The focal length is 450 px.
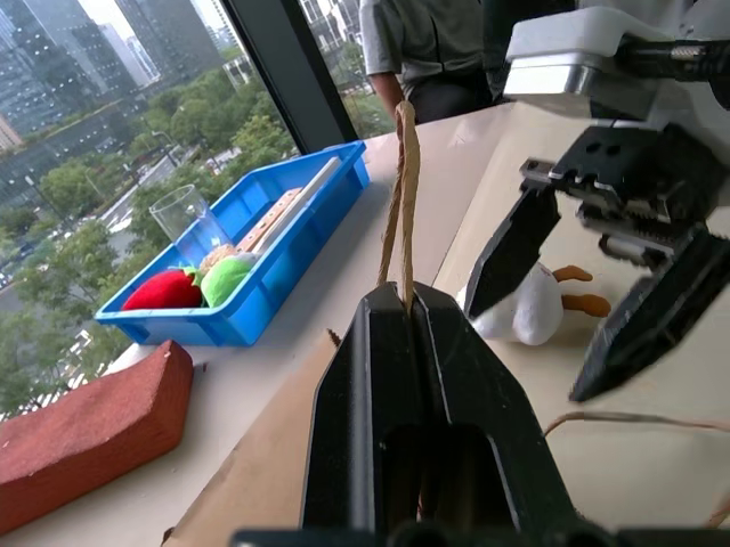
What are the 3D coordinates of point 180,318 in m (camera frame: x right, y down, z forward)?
(-0.189, 0.042, 0.464)

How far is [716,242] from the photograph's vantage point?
0.496 feet

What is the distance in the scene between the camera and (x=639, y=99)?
15.3 cm

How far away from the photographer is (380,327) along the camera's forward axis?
7.4 cm

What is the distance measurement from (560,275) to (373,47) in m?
0.89

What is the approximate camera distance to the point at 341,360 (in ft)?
0.24

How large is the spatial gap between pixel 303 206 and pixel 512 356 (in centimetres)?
32.8

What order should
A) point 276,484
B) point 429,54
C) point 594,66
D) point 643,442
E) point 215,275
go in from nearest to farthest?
point 594,66 → point 643,442 → point 276,484 → point 215,275 → point 429,54

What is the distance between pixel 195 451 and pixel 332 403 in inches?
14.17

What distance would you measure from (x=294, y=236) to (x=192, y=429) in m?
0.23

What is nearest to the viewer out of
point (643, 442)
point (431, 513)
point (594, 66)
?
point (431, 513)

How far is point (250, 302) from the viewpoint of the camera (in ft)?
1.51

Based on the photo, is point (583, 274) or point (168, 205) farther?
point (168, 205)

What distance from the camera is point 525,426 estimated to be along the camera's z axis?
0.06 metres

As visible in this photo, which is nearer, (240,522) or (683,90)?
(683,90)

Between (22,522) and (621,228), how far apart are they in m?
0.52

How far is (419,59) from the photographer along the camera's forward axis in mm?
1066

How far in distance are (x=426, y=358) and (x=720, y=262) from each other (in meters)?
0.14

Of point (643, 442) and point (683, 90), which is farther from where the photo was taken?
point (643, 442)

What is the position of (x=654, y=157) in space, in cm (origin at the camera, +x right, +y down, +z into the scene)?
(10.5, -4.4, 16.0)

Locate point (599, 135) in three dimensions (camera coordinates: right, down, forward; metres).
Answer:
(0.097, -0.060, 0.184)

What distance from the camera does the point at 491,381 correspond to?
66mm

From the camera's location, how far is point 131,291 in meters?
0.57
